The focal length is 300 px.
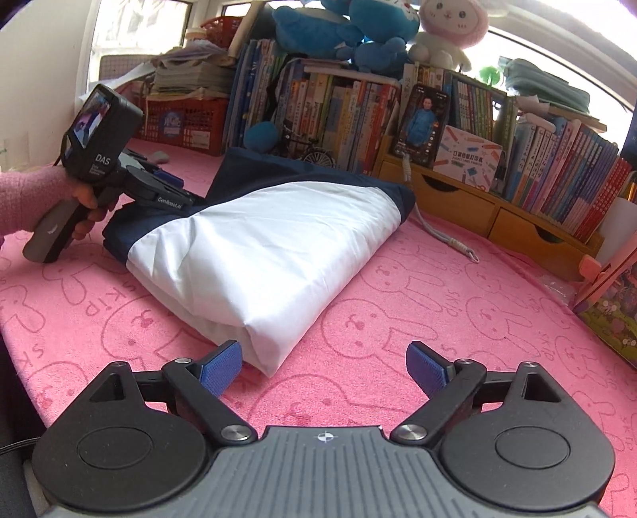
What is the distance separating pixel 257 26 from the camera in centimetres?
48.6

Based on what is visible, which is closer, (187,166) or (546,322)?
(546,322)

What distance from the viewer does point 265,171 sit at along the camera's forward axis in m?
0.344

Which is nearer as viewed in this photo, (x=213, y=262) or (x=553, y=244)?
(x=213, y=262)

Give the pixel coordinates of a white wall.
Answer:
(40, 80)

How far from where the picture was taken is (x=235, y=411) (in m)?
0.163

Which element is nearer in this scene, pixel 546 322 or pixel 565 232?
pixel 546 322

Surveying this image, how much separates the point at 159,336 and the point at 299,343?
0.106 m

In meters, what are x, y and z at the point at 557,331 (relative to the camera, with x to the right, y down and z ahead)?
(0.315, 0.077, 0.309)

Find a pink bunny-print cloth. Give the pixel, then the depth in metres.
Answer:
(398, 318), 0.272 metres

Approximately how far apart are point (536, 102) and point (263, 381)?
63.3 cm

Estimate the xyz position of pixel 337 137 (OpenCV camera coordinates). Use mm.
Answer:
(27, -295, 593)

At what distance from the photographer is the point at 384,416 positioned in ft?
0.590

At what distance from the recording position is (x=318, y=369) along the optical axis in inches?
8.05

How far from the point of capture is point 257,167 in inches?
13.51

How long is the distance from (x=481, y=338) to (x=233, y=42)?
2.401 feet

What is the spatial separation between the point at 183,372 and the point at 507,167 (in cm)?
61.3

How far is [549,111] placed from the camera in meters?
0.388

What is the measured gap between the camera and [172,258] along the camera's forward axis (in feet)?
0.660
